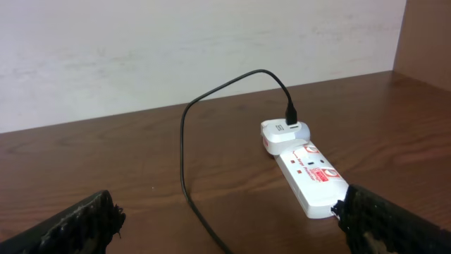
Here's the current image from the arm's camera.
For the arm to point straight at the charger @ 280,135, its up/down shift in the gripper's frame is 8.5 centimeters down.
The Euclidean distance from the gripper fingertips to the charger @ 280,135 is 26.6 centimeters.
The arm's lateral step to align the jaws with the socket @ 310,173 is 11.5 centimeters right.
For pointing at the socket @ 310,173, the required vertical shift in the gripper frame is down.
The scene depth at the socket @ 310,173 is 30.5 centimeters.
